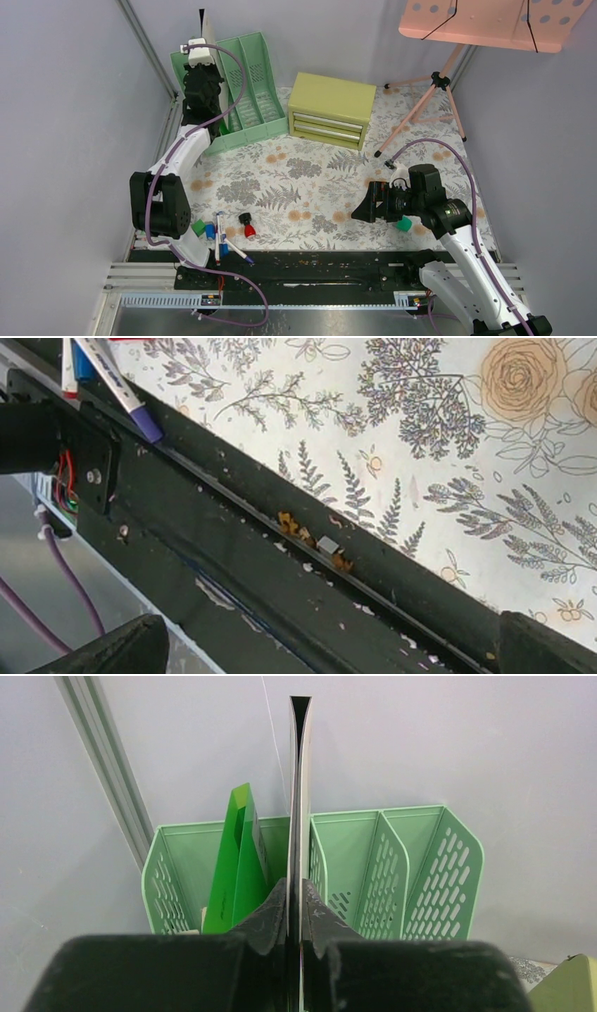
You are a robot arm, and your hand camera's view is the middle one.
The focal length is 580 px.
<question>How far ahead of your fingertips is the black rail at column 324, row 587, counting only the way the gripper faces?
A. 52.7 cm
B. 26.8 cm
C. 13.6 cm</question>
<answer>C</answer>
